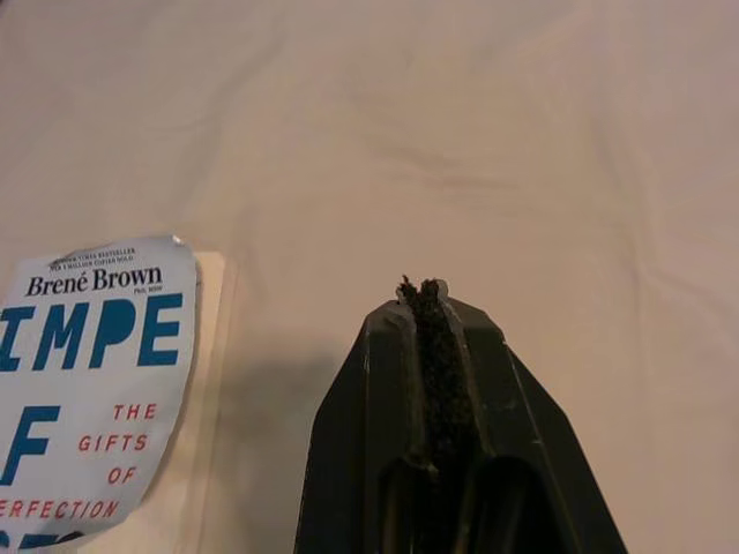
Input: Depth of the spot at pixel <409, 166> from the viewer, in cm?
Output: 31.5
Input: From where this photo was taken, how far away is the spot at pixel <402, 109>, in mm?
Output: 341
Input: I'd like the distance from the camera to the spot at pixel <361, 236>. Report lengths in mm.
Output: 290
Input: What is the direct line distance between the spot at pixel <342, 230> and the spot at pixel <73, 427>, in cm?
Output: 18.3
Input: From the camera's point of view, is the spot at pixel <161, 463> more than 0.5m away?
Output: No.
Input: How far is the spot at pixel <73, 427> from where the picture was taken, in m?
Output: 0.245
